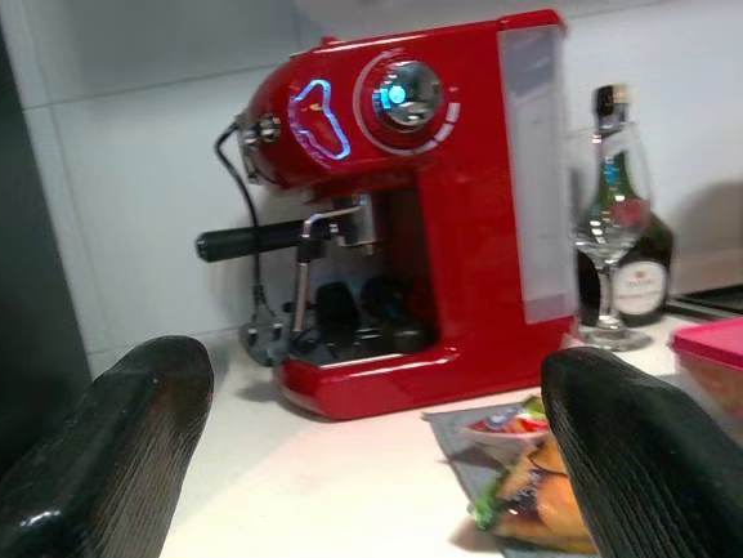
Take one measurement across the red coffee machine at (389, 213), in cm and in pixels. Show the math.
Real span ≈ 27.4 cm
Edges: (367, 40), (415, 407)
Span in the image = √((415 − 367)² + (407 − 40)²) = 370 px
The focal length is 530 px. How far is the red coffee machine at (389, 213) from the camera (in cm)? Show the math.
Depth = focal length × real span / span in the image = 530 × 27.4 / 370 = 39.2 cm
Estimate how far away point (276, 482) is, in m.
0.329
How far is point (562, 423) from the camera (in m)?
0.092
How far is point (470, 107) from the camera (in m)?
0.375
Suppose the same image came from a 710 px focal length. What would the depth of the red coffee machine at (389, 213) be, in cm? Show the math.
Depth = focal length × real span / span in the image = 710 × 27.4 / 370 = 52.6 cm
